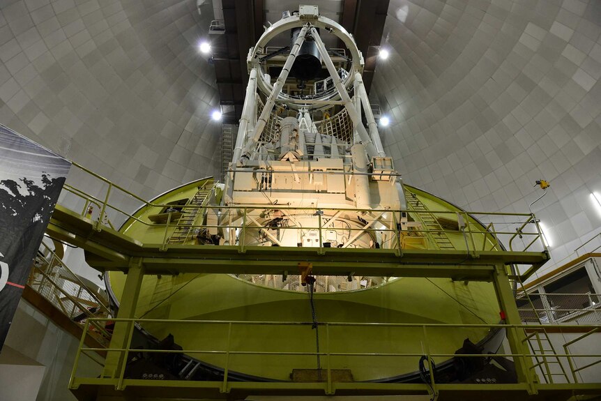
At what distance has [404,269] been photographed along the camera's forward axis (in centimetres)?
915

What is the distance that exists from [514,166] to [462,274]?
13845 millimetres

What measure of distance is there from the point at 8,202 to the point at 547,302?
1782 cm

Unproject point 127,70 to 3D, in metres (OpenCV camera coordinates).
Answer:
(-9.18, -6.91, 21.84)

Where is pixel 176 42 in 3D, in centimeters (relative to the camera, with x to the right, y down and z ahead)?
(-715, -909, 2369)

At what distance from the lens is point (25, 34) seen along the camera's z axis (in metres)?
17.4

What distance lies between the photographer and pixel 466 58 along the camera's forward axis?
2194cm

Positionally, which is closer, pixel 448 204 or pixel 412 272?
pixel 412 272

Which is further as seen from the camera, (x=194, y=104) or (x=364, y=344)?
(x=194, y=104)

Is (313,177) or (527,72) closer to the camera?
(313,177)

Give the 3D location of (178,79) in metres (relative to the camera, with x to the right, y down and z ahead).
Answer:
(-7.19, -7.13, 24.23)

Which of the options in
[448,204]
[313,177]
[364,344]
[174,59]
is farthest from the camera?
[174,59]

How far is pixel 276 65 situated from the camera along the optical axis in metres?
21.9

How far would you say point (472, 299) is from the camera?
35.6 feet

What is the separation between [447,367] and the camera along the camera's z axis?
870cm

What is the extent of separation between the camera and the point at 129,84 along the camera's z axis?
22.1 metres

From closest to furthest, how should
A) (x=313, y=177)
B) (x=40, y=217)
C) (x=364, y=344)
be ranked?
(x=40, y=217) → (x=364, y=344) → (x=313, y=177)

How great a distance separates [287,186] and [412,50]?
16449mm

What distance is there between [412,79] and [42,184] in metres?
21.6

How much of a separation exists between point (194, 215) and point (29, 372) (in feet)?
18.9

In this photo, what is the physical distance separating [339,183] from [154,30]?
54.2 feet

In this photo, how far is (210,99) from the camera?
1014 inches

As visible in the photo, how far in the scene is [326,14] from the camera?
73.5ft
